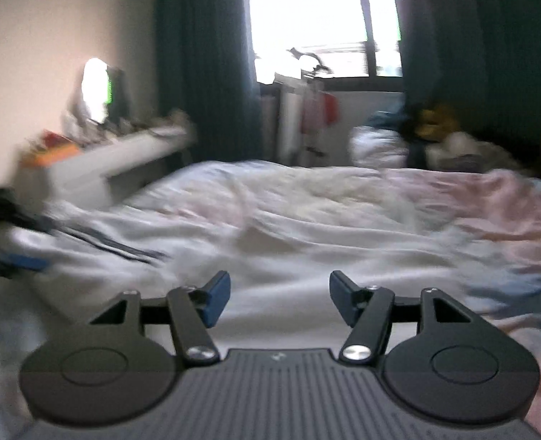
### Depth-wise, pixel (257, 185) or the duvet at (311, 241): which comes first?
the duvet at (311, 241)

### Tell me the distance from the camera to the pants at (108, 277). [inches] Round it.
about 10 in

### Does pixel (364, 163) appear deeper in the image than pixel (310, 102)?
no

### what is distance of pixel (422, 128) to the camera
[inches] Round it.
about 42 in

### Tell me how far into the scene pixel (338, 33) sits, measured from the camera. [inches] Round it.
about 59 in

